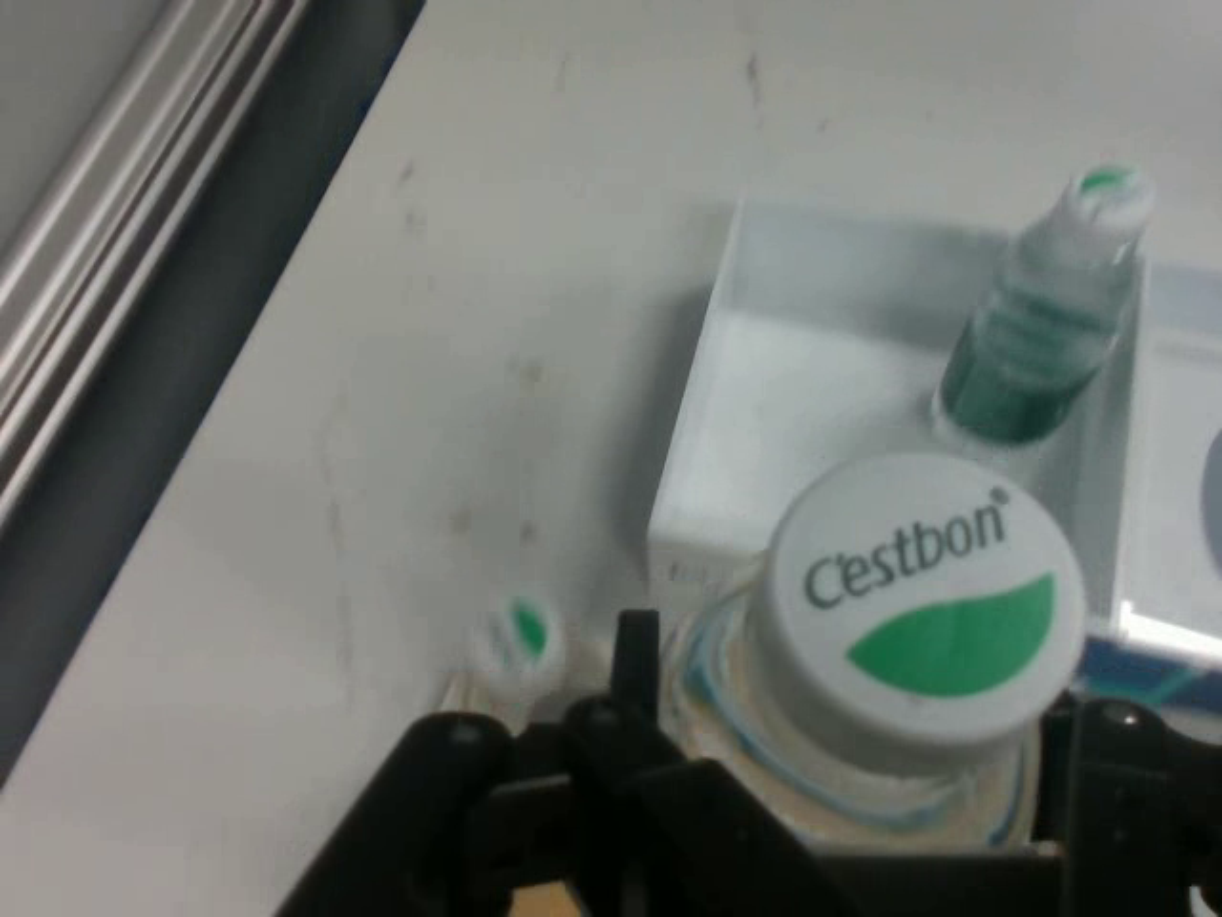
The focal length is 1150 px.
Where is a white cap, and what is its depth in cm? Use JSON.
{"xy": [1100, 214], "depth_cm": 43.1}
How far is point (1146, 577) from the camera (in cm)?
48.1
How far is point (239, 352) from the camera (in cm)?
66.9
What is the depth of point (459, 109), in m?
0.723
